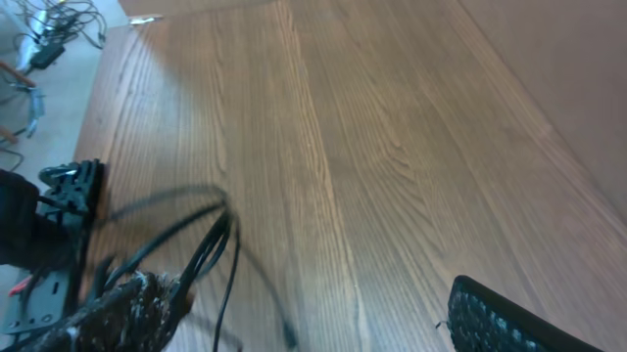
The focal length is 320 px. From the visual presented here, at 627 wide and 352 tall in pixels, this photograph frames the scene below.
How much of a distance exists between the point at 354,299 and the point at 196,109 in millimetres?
428

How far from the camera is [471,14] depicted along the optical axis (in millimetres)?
681

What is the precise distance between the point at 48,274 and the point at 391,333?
0.44 meters

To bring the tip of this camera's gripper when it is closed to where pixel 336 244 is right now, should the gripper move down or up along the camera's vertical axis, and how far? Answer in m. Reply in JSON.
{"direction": "down", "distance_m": 0.062}

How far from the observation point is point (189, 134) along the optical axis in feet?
1.82

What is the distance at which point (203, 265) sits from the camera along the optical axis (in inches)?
17.01

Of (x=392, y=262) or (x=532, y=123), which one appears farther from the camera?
(x=532, y=123)

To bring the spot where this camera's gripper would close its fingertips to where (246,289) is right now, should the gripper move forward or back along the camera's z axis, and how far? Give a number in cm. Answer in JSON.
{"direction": "forward", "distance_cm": 31.7}

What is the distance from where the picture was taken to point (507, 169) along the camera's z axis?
483 mm

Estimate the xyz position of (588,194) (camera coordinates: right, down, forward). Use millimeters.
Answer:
(402, 29, 455)

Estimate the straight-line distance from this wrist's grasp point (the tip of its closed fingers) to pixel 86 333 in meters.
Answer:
0.06

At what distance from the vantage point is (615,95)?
418 millimetres

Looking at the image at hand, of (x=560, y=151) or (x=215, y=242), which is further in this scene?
(x=560, y=151)

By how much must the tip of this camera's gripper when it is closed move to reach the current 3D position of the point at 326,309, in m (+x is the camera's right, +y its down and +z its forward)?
(0.020, 0.134, 0.300)

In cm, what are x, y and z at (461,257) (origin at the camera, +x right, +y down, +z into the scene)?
(20.0, 11.1, 41.9)

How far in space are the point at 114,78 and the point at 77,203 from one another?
307 mm

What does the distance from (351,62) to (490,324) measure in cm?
61.2

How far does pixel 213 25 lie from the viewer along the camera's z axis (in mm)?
717

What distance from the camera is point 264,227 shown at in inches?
17.97

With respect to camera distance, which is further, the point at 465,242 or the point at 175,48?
the point at 175,48

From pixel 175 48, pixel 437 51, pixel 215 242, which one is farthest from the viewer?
pixel 175 48

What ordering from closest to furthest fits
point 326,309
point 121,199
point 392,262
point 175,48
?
point 326,309 → point 392,262 → point 121,199 → point 175,48

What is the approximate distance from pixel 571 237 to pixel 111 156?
71.1cm

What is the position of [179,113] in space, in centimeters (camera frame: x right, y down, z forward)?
(-24.0, -11.1, 58.2)

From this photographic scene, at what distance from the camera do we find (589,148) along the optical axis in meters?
0.47

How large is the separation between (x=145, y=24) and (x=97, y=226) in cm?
50.5

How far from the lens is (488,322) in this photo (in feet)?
0.25
